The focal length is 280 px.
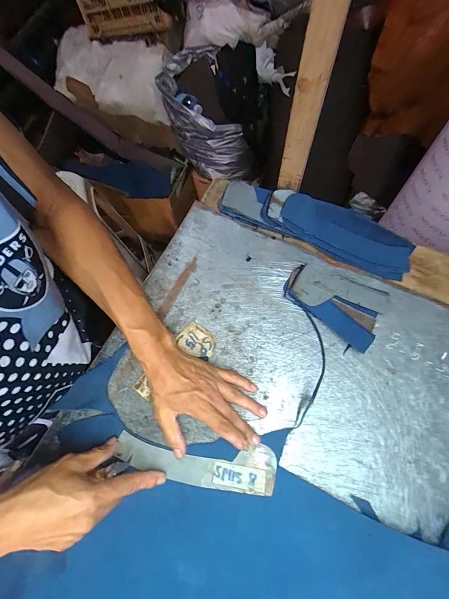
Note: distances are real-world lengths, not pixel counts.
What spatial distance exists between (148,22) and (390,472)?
67.07 inches

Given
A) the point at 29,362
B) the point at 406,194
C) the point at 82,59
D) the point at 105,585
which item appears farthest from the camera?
the point at 82,59

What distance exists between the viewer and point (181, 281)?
1.492 feet

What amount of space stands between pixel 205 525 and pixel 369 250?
0.446 metres

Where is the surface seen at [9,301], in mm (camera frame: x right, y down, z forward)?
(-174, 1, 226)

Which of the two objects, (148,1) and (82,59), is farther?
(82,59)

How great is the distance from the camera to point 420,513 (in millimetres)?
336

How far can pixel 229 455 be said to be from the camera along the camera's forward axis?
1.190 ft

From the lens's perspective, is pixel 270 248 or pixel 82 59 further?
pixel 82 59

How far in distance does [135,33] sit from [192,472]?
5.596 feet

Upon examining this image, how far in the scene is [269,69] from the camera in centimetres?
100.1

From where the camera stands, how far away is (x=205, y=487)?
0.351 m

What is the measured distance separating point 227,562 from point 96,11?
1917mm

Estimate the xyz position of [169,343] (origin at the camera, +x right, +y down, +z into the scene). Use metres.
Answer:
(-0.073, 0.058, 0.371)

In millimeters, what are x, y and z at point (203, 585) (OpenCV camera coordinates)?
(-25, 333, 326)

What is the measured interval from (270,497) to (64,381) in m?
0.289

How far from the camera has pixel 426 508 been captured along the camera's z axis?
33.8cm

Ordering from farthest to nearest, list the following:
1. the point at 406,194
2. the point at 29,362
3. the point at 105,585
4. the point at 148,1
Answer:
1. the point at 148,1
2. the point at 406,194
3. the point at 105,585
4. the point at 29,362

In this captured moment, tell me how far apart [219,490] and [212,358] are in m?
0.165

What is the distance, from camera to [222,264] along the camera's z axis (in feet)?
1.536

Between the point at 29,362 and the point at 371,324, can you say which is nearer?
the point at 29,362

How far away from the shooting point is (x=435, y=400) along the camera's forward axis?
37.9 cm

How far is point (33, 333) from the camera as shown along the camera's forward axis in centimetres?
26.6
